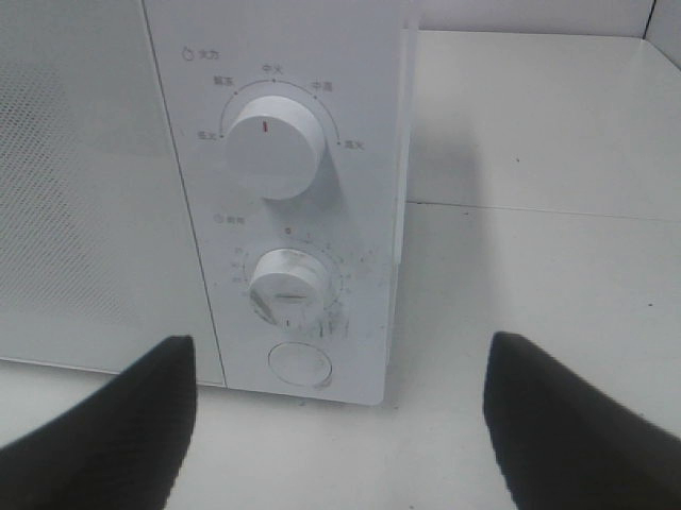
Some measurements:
| the microwave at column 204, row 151 left-right offset from the fingertips (centimeters) | left: 5.4 |
| the round button at column 275, row 137 vertical alignment error from the tool axis, hand camera (centimeters) | up: 3.6 |
| tool tip to the timer knob at column 289, row 291 (centimeters) | 12.2 |
